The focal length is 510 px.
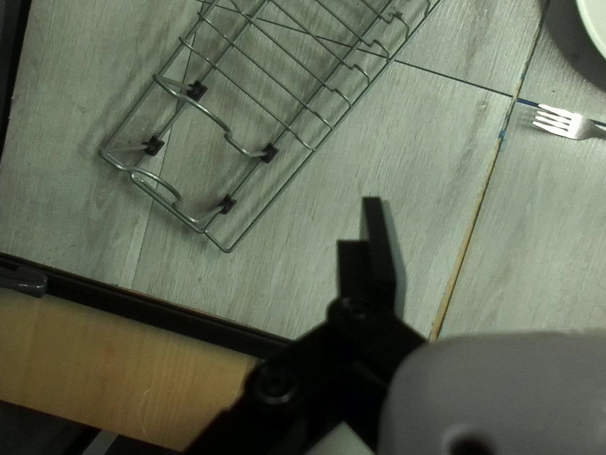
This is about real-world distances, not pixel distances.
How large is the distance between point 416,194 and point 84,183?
0.33m

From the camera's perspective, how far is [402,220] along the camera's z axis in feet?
1.64

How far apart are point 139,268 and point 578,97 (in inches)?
18.28

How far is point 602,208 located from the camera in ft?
1.58

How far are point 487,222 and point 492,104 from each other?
11.5cm

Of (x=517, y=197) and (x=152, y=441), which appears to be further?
(x=152, y=441)

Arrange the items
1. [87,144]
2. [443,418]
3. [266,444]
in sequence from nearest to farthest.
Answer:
1. [443,418]
2. [266,444]
3. [87,144]

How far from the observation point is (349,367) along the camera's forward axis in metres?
0.10

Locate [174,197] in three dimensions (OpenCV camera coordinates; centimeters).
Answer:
(-12.9, -3.1, 51.6)

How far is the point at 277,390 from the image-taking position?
0.09 m

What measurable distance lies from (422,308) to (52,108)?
1.378ft

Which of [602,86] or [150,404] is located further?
[150,404]

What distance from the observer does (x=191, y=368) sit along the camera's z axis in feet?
1.78

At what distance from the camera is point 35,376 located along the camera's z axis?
0.56m

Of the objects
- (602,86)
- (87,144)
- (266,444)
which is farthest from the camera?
(87,144)

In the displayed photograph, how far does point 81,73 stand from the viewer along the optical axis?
0.50 meters

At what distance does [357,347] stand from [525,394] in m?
0.03

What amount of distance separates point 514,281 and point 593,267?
0.256 feet

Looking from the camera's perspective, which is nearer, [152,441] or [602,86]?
[602,86]

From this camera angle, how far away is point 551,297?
500 millimetres

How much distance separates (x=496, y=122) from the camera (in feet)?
1.57

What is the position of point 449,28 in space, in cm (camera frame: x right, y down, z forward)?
(13.8, -18.7, 46.9)

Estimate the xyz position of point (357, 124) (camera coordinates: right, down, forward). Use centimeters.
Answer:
(5.3, -10.1, 49.0)
